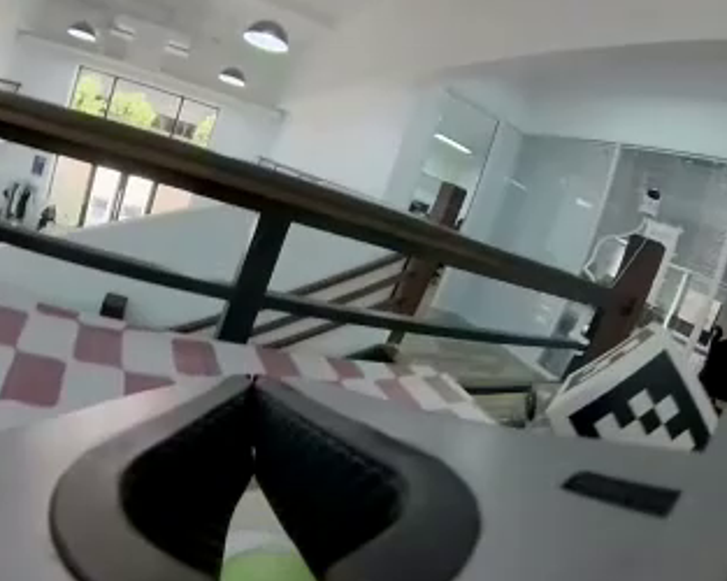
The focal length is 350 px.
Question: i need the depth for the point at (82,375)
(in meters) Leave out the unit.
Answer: 0.328

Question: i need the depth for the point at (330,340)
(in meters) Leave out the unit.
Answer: 2.418

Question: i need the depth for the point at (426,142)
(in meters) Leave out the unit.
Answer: 3.316

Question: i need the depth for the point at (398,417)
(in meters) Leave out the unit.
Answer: 0.094

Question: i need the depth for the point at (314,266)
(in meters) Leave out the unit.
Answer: 2.247

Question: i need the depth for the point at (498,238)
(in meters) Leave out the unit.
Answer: 4.329

